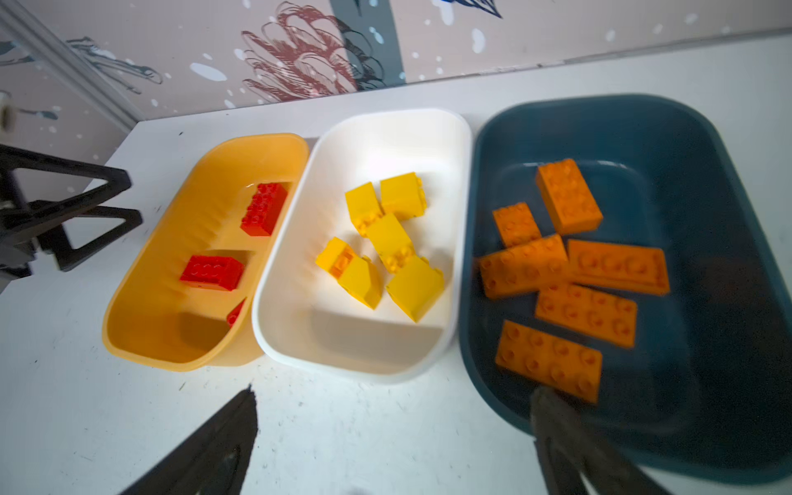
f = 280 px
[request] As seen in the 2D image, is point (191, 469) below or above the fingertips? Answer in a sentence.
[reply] Point (191, 469) appears below the fingertips in the 2D image.
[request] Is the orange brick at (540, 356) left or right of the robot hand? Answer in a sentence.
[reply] For alignment with the orange brick at (540, 356), the direction of travel is right.
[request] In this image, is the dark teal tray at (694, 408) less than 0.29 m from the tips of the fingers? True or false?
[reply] True.
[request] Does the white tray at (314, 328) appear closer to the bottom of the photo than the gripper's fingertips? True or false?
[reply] False.
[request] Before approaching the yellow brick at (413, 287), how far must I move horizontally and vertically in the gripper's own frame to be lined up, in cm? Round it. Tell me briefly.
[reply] It's 2 cm right and 5 cm down.
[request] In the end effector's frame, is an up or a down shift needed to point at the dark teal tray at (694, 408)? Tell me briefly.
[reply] You'd move down.
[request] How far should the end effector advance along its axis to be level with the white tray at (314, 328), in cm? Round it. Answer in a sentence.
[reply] Along the tool axis, the white tray at (314, 328) sits beyond the tool tip by 15 cm.
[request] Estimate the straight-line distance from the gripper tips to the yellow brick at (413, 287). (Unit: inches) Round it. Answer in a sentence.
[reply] The separation between the fingertips and the yellow brick at (413, 287) measures 5 in.
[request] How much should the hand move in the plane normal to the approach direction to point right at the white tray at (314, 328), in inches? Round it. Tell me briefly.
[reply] It's 3 in left and 4 in down.
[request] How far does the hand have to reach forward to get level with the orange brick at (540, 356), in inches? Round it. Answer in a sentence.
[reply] Along the tool axis, the orange brick at (540, 356) sits beyond the tool tip by 3 in.
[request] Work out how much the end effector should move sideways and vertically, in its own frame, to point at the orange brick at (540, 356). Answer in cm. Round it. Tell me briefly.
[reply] The gripper should go 10 cm right and 7 cm down.
